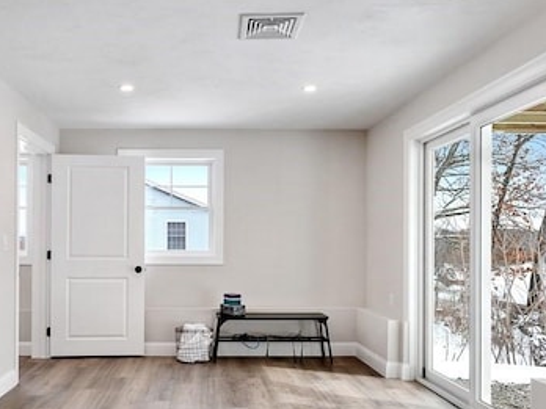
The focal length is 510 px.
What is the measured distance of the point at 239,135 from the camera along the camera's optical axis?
5650 millimetres

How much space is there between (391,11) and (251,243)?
312 cm

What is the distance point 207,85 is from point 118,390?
250 centimetres

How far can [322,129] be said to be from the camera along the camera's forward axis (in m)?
5.74

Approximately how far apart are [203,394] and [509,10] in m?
3.17

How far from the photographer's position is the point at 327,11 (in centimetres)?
291

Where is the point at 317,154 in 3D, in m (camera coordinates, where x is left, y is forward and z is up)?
(-0.46, 5.77, 0.53)

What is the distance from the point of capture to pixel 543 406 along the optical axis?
2.67 m

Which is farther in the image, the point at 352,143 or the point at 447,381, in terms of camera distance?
the point at 352,143

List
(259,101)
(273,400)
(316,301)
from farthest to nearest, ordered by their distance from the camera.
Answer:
(316,301) → (259,101) → (273,400)

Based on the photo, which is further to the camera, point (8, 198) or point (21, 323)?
point (21, 323)

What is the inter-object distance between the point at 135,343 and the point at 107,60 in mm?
2889

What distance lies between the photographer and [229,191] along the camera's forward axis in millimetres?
5570

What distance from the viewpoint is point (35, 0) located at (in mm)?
2566

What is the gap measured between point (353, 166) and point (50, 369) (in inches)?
148

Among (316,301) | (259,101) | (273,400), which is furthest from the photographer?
(316,301)

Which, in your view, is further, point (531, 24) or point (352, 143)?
point (352, 143)

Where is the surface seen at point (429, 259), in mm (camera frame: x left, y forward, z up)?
(-1304, 4599, -483)

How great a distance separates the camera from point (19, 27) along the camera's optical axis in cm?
286

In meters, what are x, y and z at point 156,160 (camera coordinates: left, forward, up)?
(1.28, 5.50, 0.47)

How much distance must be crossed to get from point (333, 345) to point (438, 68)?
3.01 meters

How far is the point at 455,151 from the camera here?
13.9ft

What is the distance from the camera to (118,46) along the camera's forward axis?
3205 millimetres
